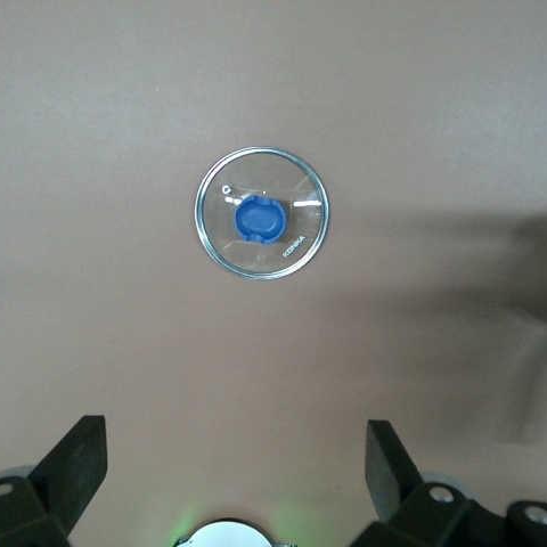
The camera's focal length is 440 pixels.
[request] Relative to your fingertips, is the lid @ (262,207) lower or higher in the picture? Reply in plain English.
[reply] The lid @ (262,207) is higher in the picture.
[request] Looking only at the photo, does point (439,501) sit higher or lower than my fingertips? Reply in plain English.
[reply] Point (439,501) is lower in the photo.
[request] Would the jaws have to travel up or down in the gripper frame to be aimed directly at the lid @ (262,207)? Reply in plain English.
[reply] In the tool frame, pointing straight at the lid @ (262,207) requires the gripper to move up.
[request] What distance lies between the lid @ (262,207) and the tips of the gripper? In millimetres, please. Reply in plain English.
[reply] Measured from the fingertips, the lid @ (262,207) is 381 millimetres away.
